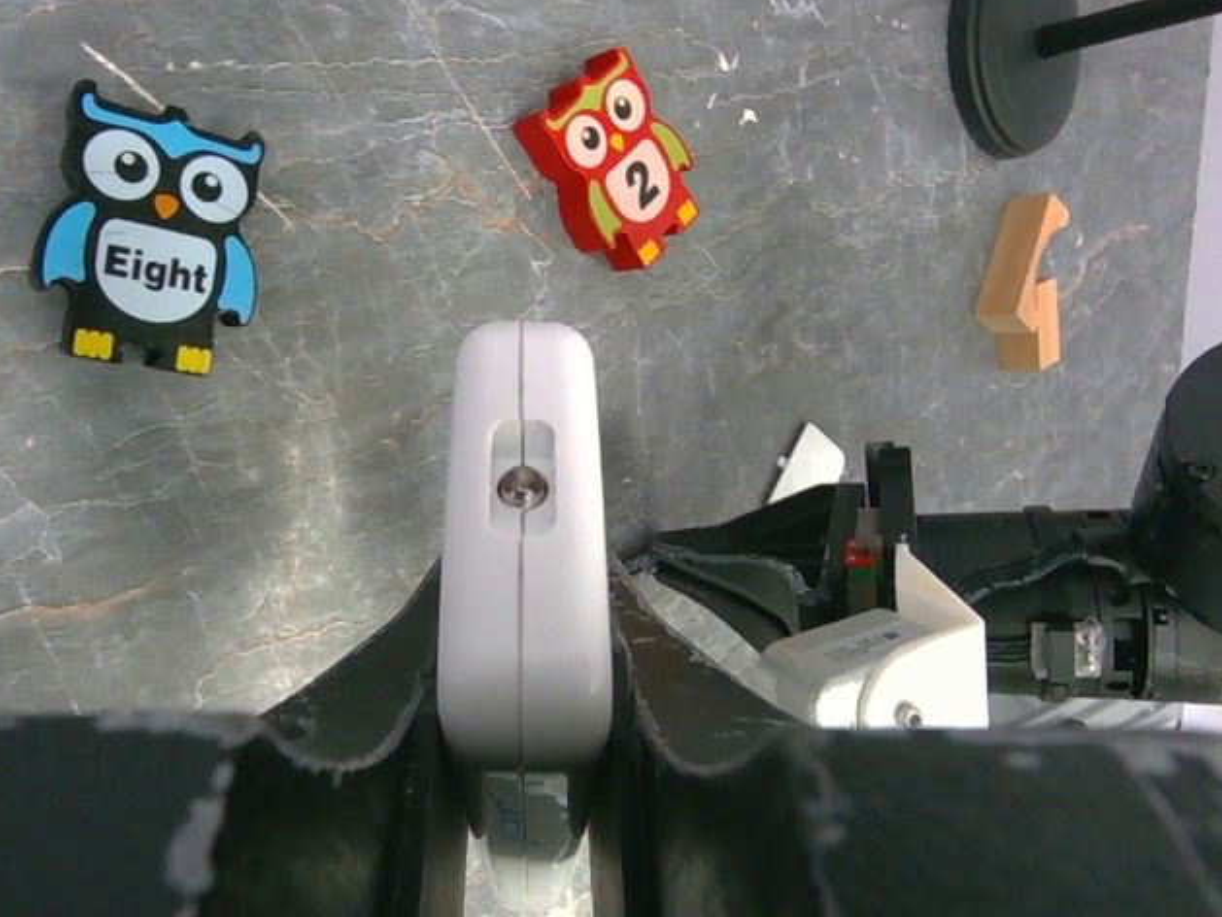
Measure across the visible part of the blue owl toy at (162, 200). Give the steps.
True size ~ 6.4 cm
Edges: (129, 344), (183, 112)
Size in the image = sqrt((183 - 129)**2 + (344 - 112)**2) = 238 px
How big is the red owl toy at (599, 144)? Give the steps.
True size ~ 7.0 cm
Edges: (563, 84), (663, 250)
Size in the image = sqrt((663 - 563)**2 + (250 - 84)**2) = 194 px
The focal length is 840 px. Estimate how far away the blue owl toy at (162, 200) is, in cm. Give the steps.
Distance = focal length * true size / size in the image = 840 * 6.4 / 238 = 22.6 cm
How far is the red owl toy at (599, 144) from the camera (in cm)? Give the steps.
Distance = focal length * true size / size in the image = 840 * 7.0 / 194 = 30.3 cm
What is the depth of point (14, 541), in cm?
22.5
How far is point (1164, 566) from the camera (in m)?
0.212
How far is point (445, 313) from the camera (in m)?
0.290
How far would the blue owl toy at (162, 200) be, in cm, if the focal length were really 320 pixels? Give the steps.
Distance = focal length * true size / size in the image = 320 * 6.4 / 238 = 8.6 cm
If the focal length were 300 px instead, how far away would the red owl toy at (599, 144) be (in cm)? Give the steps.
Distance = focal length * true size / size in the image = 300 * 7.0 / 194 = 10.8 cm
